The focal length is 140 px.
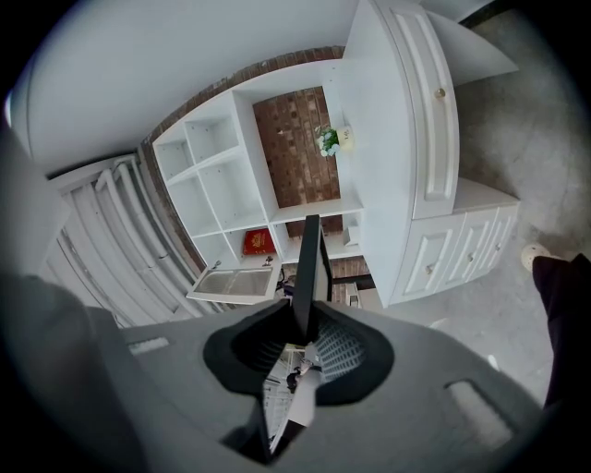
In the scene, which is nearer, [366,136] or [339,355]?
[339,355]

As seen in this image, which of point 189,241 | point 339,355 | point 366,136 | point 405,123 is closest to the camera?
point 339,355

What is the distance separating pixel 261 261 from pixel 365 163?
0.854 meters

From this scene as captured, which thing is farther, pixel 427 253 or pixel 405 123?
pixel 427 253

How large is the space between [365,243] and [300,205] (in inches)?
18.98

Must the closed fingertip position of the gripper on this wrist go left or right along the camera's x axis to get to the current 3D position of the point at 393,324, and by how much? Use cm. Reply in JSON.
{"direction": "right", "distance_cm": 6.2}

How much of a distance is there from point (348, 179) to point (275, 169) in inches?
19.69

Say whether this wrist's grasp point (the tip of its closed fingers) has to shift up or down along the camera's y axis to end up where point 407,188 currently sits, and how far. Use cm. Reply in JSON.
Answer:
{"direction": "up", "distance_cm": 16.7}

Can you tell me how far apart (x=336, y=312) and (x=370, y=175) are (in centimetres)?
58.1

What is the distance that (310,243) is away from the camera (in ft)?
0.399

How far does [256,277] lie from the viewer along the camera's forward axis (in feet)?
2.748

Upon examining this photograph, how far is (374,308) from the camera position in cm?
109.4

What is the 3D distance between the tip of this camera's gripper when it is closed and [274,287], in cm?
69.1

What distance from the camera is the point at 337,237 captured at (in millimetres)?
1011

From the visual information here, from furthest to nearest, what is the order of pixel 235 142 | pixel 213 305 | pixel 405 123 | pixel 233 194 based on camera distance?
pixel 213 305, pixel 233 194, pixel 235 142, pixel 405 123

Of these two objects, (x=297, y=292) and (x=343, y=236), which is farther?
(x=343, y=236)

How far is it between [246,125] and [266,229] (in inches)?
26.91

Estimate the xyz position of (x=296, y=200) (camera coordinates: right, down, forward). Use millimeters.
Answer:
(-7, -251, 1026)

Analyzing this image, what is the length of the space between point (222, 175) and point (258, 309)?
1045mm

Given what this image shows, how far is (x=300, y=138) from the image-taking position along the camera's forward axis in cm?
80.6

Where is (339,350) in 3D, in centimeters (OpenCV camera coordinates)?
(2.6, 7.2, 7.0)

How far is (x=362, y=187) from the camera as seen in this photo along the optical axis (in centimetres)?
64.3

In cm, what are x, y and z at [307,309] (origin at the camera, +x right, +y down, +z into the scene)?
(0.8, 5.7, 9.8)

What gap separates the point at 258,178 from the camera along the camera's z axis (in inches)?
27.46

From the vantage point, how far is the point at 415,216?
0.309 meters

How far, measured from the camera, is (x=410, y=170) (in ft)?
0.855

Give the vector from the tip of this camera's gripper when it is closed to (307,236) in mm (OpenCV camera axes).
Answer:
(15, -51, 19)
